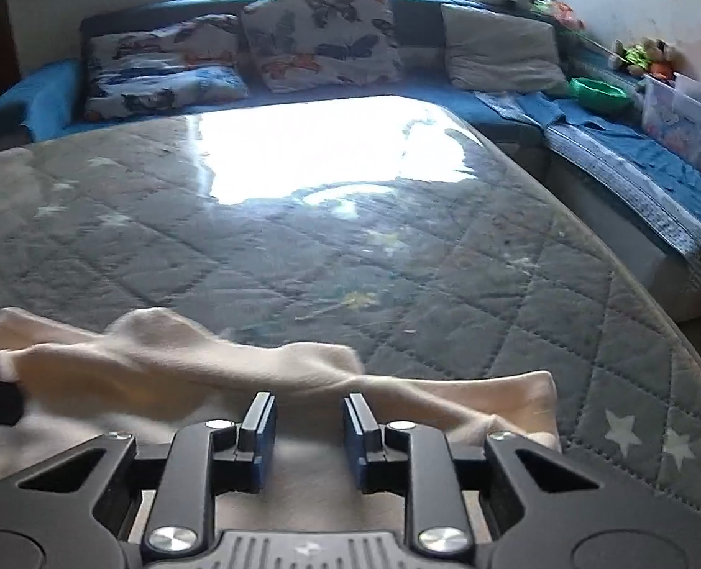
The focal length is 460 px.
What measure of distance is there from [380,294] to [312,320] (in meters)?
0.042

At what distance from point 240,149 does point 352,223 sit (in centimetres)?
16.0

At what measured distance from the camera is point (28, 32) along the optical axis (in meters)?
1.474

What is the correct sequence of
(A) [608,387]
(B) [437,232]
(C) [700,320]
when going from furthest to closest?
(C) [700,320]
(B) [437,232]
(A) [608,387]

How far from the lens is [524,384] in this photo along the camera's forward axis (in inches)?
6.96

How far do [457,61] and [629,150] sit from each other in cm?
87.0

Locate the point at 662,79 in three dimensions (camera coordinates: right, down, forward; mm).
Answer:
(1330, -850, 1475)

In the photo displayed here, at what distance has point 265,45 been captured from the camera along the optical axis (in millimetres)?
1652

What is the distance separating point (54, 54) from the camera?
157.1 cm

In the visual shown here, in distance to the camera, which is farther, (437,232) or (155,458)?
(437,232)

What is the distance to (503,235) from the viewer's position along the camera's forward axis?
31.6 centimetres

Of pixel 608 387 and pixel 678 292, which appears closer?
pixel 608 387

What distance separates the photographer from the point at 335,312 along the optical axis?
0.808 ft

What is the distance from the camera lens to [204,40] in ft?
5.193

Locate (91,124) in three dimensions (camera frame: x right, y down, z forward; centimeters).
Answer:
(-89.2, -56.8, 136.5)

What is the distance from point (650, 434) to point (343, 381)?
16.3cm

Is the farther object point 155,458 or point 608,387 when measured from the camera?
point 608,387

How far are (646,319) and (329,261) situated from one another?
0.686ft

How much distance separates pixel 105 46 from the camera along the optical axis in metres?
1.491

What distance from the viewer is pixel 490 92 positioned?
5.834 ft

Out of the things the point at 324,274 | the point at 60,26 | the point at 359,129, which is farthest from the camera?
the point at 60,26

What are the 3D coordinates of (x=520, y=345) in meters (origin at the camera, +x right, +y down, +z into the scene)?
(0.091, 0.032, 0.234)

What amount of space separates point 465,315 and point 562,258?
104 mm
